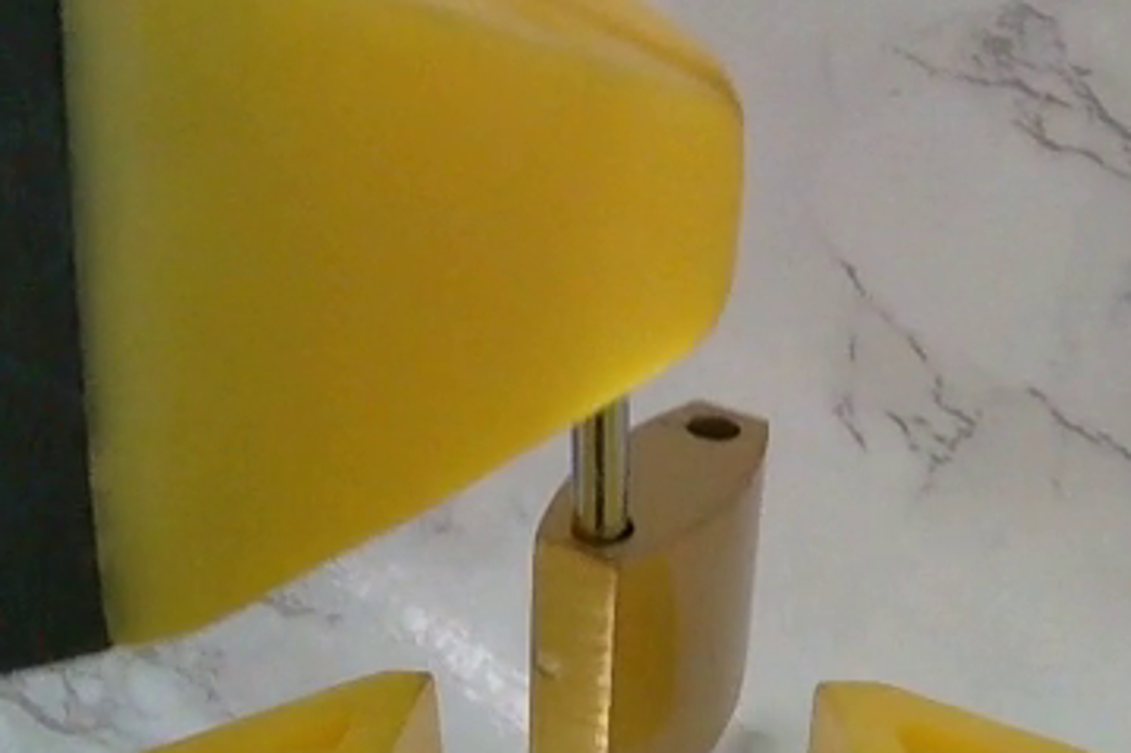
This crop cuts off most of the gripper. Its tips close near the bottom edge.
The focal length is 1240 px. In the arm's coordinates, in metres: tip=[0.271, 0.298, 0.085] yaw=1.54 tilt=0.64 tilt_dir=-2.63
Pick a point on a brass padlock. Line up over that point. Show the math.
Brass padlock: at (650, 537)
Where the gripper would land: (670, 708)
Offset right in the picture: about 0.003 m
Offset up in the picture: about 0.015 m
Picture right, in the arm's axes = (cos(yaw), sin(yaw)) = (cos(1.54), sin(1.54)) = (0.031, 1.000)
Picture up, in the arm's axes = (-sin(yaw), cos(yaw)) = (-1.000, 0.031)
Move = offset right * picture right + offset up * picture up = 0.003 * (0.031, 1.000) + 0.015 * (-1.000, 0.031) = (-0.015, 0.003) m
Target = tip + move = (0.271, 0.298) + (-0.015, 0.003) = (0.256, 0.301) m
Length of the move = sqrt((-0.015)^2 + 0.003^2) = 0.015 m
Lined up before the move (within 0.02 m)? 0.015 < 0.02, so yes
